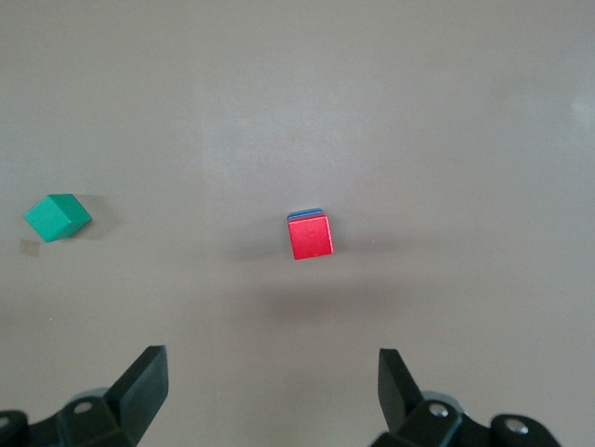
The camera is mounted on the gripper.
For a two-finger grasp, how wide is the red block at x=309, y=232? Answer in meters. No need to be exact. 0.05 meters.
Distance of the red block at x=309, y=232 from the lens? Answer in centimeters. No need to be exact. 45 centimeters.
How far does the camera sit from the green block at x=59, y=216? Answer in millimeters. 497 millimeters.
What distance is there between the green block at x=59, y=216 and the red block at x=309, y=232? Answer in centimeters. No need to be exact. 35 centimeters.
